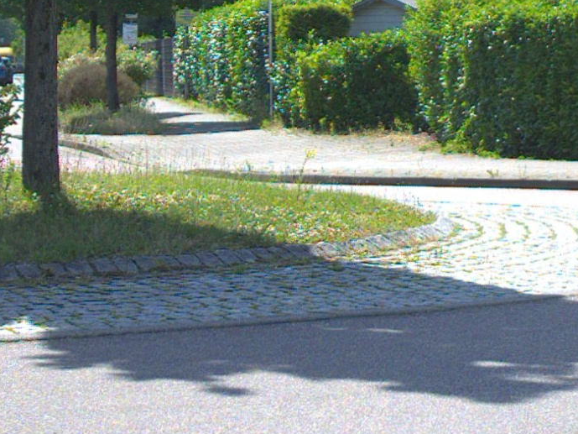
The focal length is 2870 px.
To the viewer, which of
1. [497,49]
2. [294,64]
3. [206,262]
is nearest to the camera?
[206,262]

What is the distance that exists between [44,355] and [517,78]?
26773mm

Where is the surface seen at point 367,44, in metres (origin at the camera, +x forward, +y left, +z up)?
(48.54, -1.32, 2.88)

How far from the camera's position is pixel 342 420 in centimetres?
1160

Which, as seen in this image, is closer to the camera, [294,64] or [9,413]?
[9,413]

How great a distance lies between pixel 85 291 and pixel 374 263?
273 centimetres

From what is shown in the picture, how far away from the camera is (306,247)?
18229 mm

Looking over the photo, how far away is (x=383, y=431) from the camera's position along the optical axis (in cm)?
1134

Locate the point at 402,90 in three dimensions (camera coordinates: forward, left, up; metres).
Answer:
(48.40, -1.91, 2.12)

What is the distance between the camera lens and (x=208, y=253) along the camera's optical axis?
17.6 meters

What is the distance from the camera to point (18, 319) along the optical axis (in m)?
14.8

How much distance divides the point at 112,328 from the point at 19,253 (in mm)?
2549

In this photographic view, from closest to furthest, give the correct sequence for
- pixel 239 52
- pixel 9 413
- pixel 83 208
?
pixel 9 413, pixel 83 208, pixel 239 52

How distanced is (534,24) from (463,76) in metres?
5.34

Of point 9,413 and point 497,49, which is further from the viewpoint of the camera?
point 497,49

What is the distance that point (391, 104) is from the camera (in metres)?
48.3

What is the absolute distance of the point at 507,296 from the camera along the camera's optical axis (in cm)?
1631

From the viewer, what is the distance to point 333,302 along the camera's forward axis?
15703mm

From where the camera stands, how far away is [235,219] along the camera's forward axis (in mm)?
19032

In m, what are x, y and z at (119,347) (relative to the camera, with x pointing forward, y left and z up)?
(13.98, 0.82, -0.63)

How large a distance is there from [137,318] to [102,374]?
2021 millimetres

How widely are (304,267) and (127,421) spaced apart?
606 centimetres

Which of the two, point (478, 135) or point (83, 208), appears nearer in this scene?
point (83, 208)
